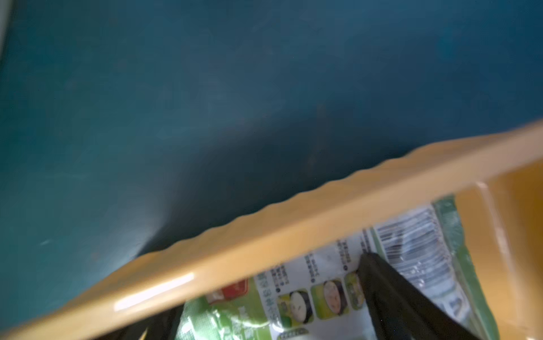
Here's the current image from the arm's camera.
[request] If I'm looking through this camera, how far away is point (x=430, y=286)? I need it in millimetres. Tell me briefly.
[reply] The camera sees point (x=430, y=286) at a depth of 93 mm.
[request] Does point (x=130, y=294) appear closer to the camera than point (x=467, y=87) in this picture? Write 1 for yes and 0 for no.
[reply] 1
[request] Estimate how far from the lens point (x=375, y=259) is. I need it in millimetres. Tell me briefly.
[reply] Point (x=375, y=259) appears at a camera distance of 89 mm.
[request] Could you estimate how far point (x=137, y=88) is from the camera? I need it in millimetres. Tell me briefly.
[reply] The camera depth at point (x=137, y=88) is 100 mm.
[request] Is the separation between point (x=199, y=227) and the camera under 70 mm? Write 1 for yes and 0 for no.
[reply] 0
